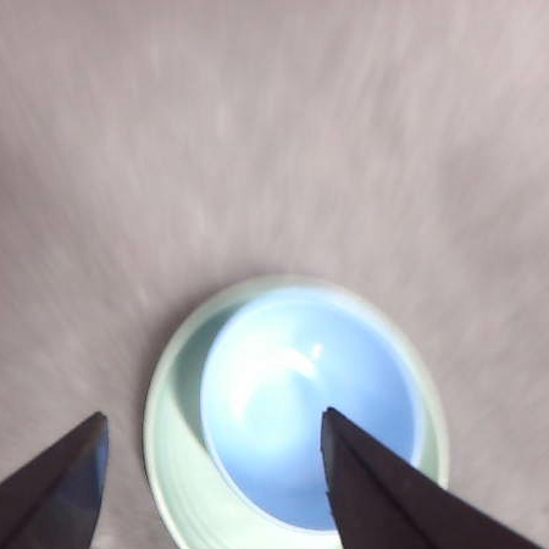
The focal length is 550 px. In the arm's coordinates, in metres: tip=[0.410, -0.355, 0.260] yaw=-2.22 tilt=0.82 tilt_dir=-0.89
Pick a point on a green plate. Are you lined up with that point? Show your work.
Green plate: pixel (229, 542)
Going straight down, the gripper lands at: (126, 502)
Offset right in the picture ≈ 0.062 m
Offset up in the picture ≈ -0.022 m
Picture right, in the arm's axes = (cos(yaw), sin(yaw)) = (cos(-2.22), sin(-2.22)) = (-0.605, -0.797)
Picture up, in the arm's axes = (-sin(yaw), cos(yaw)) = (0.797, -0.605)
Move = offset right × picture right + offset up × picture up = 0.062 × (-0.605, -0.797) + (-0.022) × (0.797, -0.605) = (-0.055, -0.036) m
Goal = tip + move = (0.410, -0.355) + (-0.055, -0.036) = (0.355, -0.391) m
Length of the move = √((-0.055)² + (-0.036)²) = 0.066 m
Lined up (within 0.02 m)? 0.066 ≥ 0.02, so no
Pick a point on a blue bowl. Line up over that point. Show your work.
Blue bowl: pixel (303, 350)
Going straight down, the gripper lands at: (126, 502)
Offset right in the picture ≈ 0.113 m
Offset up in the picture ≈ 0.097 m
Picture right, in the arm's axes = (cos(yaw), sin(yaw)) = (cos(-2.22), sin(-2.22)) = (-0.605, -0.797)
Picture up, in the arm's axes = (-sin(yaw), cos(yaw)) = (0.797, -0.605)
Move = offset right × picture right + offset up × picture up = 0.113 × (-0.605, -0.797) + 0.097 × (0.797, -0.605) = (0.009, -0.149) m
Goal = tip + move = (0.410, -0.355) + (0.009, -0.149) = (0.419, -0.504) m
Length of the move = √(0.009² + (-0.149)²) = 0.149 m
Already lined up (within 0.02 m)? 0.149 ≥ 0.02, so no
